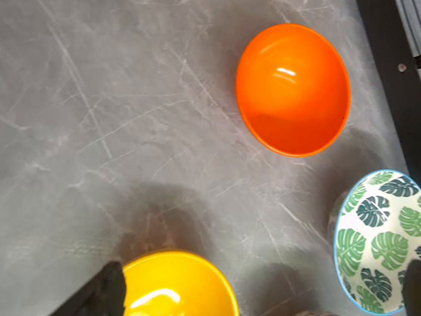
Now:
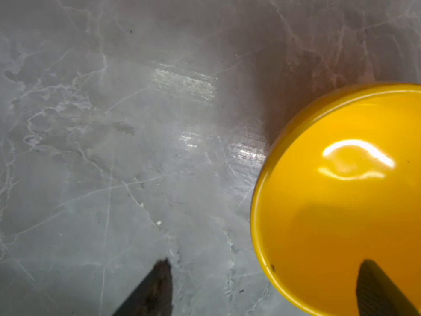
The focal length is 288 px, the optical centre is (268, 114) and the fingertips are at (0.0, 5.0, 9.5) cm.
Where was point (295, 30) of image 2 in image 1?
[116, 220]
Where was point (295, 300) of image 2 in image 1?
out of view
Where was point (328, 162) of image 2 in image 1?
[146, 310]
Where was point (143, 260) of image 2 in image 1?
out of view
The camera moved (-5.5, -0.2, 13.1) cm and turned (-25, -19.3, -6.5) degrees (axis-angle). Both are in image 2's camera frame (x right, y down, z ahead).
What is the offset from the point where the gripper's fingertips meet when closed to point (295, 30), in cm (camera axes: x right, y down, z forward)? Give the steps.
Match in image 1: (116, 220)
Lens distortion: small
With the camera's turn undone = (116, 220) rotated by (25, 19.3, 6.5) degrees = (227, 75)
Shift in x = 227 − 295 = -68 px
Pixels from centre = 227 − 268 = -41 px
Depth = (focal length × move right − pixels from centre × move ahead) ÷ shift = (288 × (-5.5) − (-41) × 13.1) ÷ (-68) = (-1584 − (-537.1)) ÷ (-68) = -1046.9 ÷ (-68) = 15.4 cm
Right of the camera ≈ 1.4 cm
Down from the camera ≈ -4.2 cm
From the fingertips = (right, down, depth) − fingertips = (1.4, -4.2, 15.4) − (0.0, 5.0, 9.5) = (1.4, -9.2, 5.9) cm
Would the fingertips close on that exact spot? no
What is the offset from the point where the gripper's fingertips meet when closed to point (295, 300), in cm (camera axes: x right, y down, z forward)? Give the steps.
Match in image 1: out of view, so can't triangulate
Depth ≈ 13.1 cm
Right of the camera ≈ 1.3 cm
Down from the camera ≈ 8.0 cm
From the fingertips = (right, down, depth) − fingertips = (1.3, 8.0, 13.1) − (0.0, 5.0, 9.5) = (1.3, 3.0, 3.6) cm
Would the fingertips close on that exact spot? no
